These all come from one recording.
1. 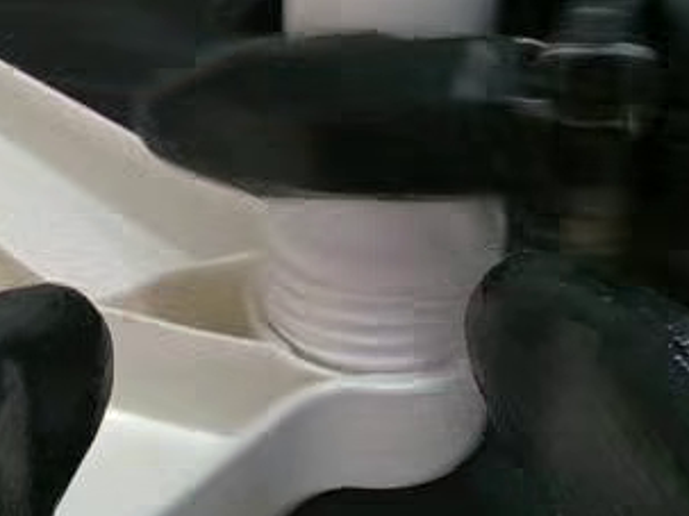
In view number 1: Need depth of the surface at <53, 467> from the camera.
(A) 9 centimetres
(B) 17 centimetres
A
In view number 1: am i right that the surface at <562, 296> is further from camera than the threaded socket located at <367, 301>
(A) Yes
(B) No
B
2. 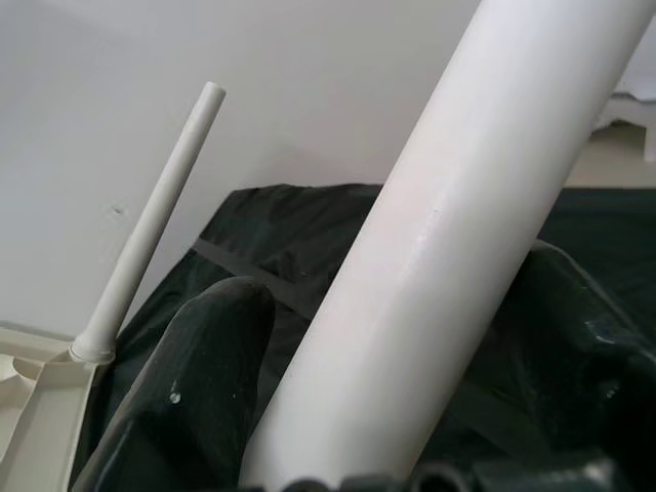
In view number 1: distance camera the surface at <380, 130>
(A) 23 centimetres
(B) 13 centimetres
B
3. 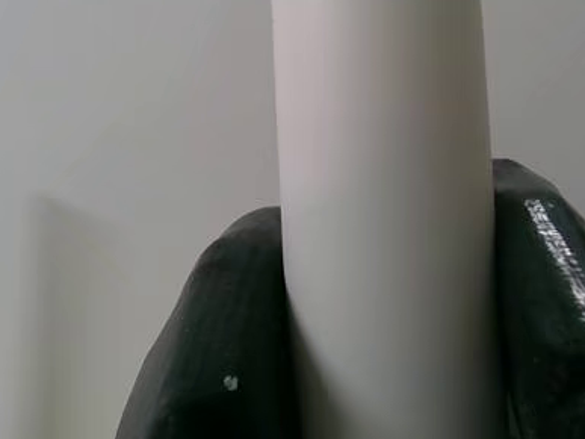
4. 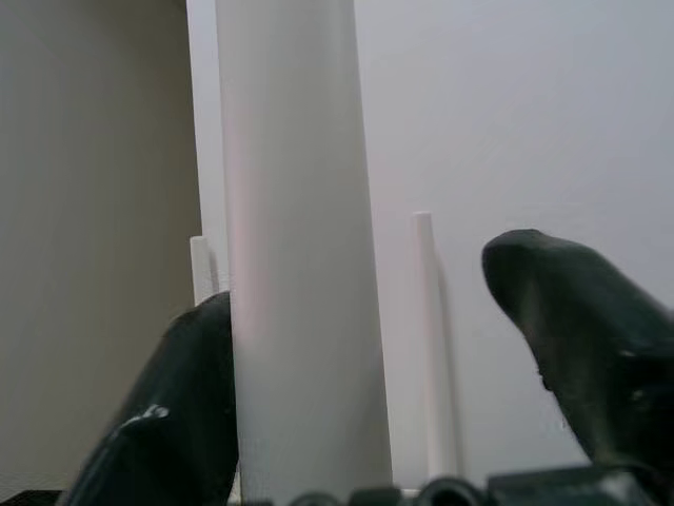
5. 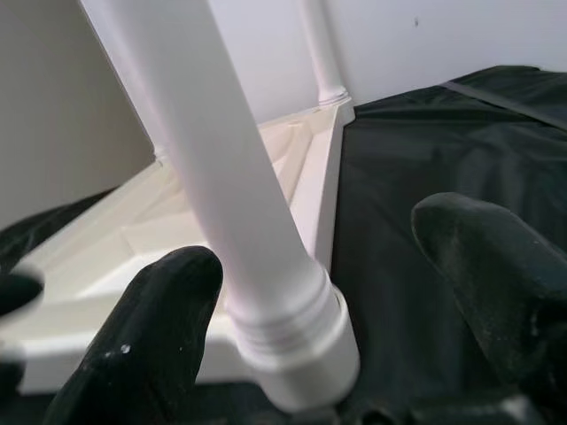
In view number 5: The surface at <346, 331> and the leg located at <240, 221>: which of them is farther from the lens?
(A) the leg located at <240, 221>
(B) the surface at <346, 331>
B
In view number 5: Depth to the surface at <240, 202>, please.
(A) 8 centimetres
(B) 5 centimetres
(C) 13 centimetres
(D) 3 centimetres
C
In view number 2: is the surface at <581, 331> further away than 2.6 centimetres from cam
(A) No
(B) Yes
B
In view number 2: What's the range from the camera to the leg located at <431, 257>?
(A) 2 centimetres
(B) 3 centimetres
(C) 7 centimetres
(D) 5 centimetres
C
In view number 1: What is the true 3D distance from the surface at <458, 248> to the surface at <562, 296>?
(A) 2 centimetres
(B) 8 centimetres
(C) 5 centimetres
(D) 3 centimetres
B
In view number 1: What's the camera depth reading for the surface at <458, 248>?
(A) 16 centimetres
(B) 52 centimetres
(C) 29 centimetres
A
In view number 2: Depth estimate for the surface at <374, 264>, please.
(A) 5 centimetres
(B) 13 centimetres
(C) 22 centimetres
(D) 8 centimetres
D
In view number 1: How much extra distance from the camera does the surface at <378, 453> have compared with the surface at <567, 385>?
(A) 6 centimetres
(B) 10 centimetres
B
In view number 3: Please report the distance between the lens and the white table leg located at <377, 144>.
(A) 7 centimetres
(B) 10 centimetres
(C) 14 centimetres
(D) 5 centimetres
A
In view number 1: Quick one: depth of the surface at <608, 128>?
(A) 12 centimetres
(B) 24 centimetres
A
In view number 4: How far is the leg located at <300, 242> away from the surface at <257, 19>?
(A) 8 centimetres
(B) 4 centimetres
B
